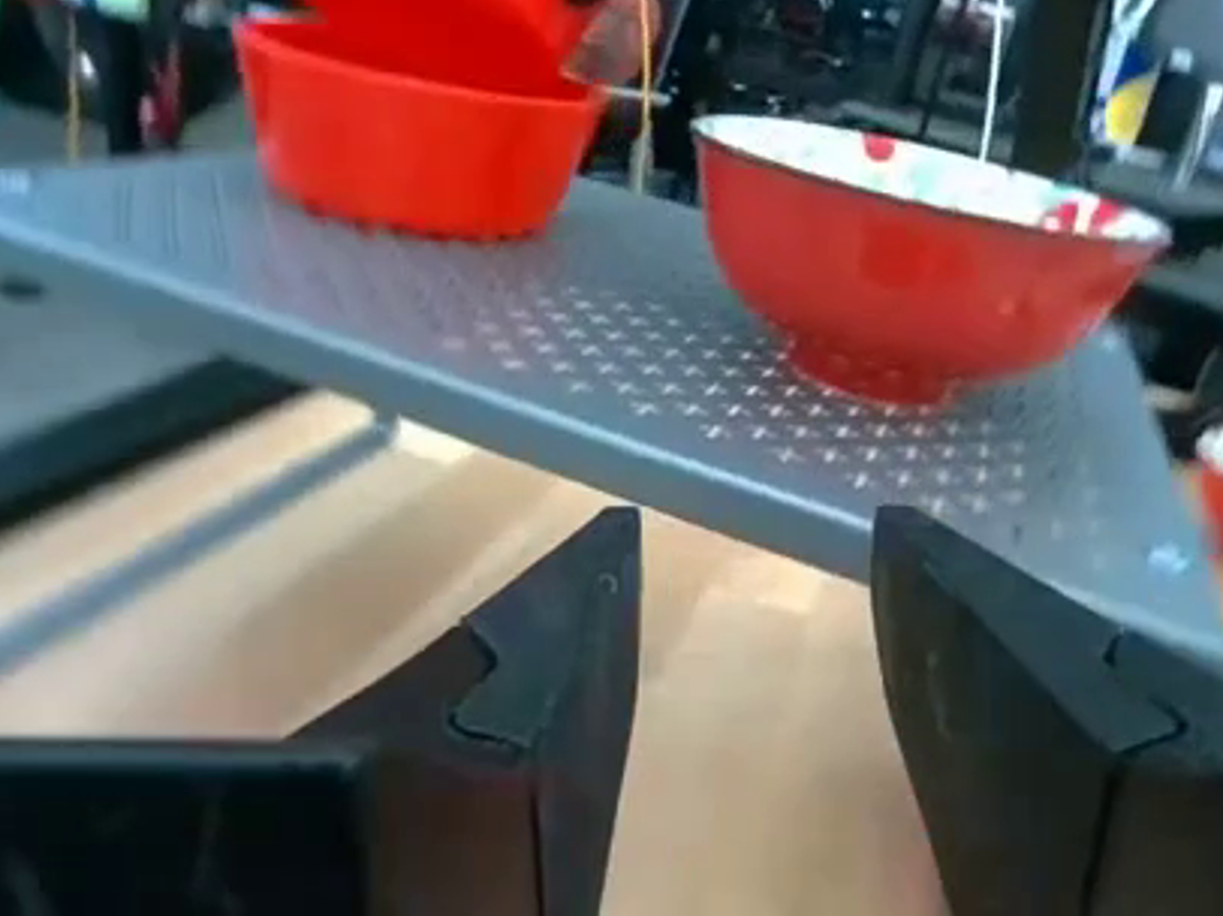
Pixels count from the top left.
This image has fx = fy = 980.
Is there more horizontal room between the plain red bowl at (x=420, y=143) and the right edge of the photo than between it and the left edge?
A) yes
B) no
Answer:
A) yes
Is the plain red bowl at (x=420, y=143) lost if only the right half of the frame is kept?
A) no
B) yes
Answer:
B) yes
